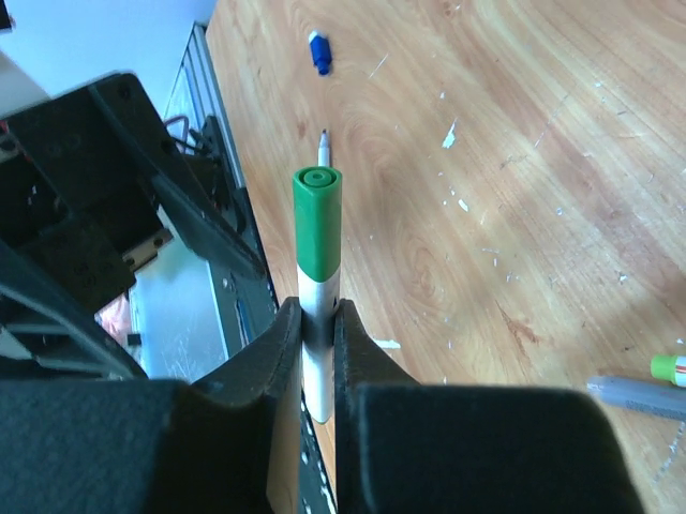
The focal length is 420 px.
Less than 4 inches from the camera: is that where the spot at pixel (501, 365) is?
nope
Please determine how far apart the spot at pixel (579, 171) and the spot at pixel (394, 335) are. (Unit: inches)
6
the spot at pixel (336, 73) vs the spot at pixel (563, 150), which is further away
spot at pixel (336, 73)
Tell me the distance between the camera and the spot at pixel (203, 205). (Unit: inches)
8
